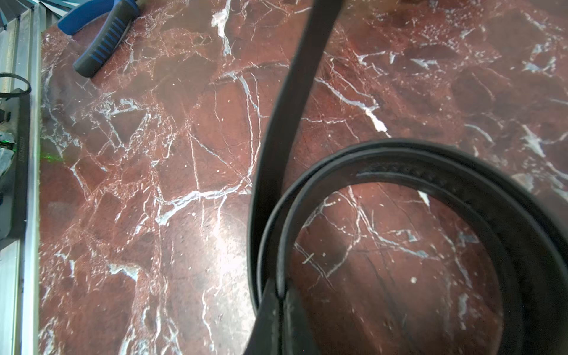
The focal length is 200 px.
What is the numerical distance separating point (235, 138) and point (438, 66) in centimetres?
16.0

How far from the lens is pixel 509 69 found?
5.18 inches

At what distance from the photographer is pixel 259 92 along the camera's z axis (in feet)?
0.578

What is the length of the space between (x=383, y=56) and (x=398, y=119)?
5.4 cm

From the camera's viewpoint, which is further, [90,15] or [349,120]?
[90,15]

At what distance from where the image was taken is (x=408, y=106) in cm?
14.0

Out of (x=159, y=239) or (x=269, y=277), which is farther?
(x=159, y=239)

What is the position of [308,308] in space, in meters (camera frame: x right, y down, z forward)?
(0.017, 0.074, 0.119)

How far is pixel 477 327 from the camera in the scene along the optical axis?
0.099 m

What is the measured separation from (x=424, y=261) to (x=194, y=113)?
0.204 meters

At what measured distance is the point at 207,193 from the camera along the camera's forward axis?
0.520 feet

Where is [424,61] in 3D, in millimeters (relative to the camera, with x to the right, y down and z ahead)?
(108, -78, 148)

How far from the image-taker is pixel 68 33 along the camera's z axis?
0.939 feet

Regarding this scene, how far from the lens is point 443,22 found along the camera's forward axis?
6.04 inches

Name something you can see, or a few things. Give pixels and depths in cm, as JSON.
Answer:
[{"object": "tabletop", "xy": [184, 184], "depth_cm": 16.7}]

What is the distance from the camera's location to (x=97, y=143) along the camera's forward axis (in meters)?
0.208

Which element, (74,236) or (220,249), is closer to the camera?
(220,249)

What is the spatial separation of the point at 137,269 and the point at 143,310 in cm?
2.8
